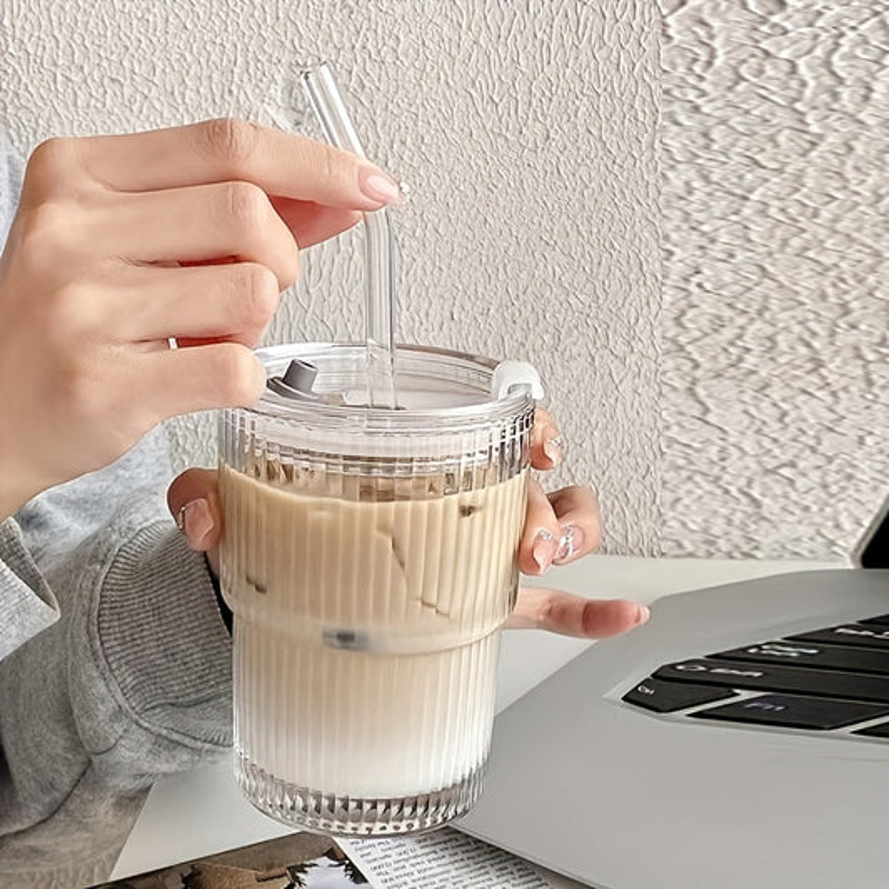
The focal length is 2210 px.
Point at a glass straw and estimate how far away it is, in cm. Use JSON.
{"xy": [374, 246], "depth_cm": 56.4}
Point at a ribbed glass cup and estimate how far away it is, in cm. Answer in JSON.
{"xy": [371, 587], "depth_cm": 53.1}
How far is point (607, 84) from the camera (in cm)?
78.0
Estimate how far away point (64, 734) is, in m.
0.675
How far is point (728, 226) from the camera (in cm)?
79.5
